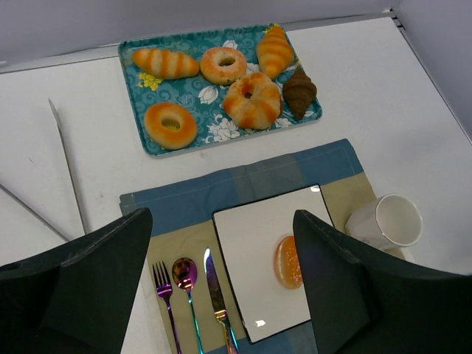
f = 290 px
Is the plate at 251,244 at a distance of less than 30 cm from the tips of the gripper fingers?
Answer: no
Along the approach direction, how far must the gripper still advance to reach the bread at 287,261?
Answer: 11.5 cm
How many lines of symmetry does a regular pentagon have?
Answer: A regular pentagon has five lines of symmetry.
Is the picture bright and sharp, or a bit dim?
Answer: It's a bit dim and slightly soft, though the objects are still easy to make out.
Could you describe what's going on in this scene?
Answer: A white table is laid out like a small meal setting, with a floral teal tray of baked goods at the back and a blue and tan mat nearer the camera. On the mat are a white square plate with one piece of bread, some shiny colourful cutlery and a white cup at the side. Two dark gripper fingers reach in from the bottom of the view.
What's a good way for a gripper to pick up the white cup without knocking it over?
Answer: Grip it gently around the sides with even pressure and lift it straight up.
